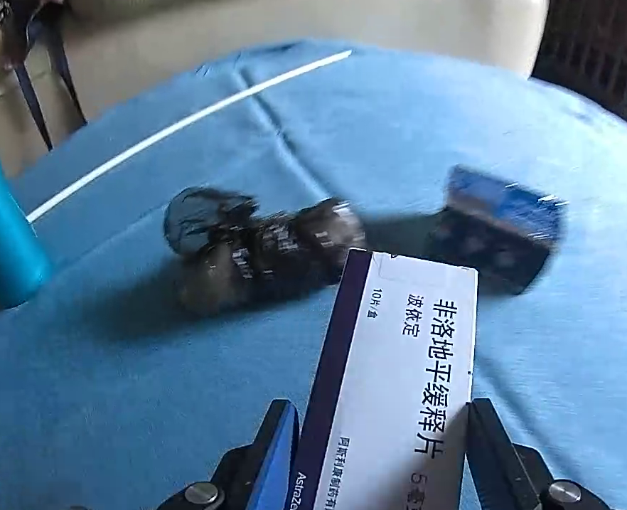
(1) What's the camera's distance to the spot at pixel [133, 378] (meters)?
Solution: 0.244 meters.
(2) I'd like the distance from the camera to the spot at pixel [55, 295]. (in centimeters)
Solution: 30.1 centimeters.
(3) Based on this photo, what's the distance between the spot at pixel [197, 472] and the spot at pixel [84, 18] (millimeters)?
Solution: 618 millimeters.
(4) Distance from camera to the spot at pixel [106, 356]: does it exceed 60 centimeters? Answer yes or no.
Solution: No.
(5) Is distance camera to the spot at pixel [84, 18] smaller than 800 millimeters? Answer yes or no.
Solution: Yes.
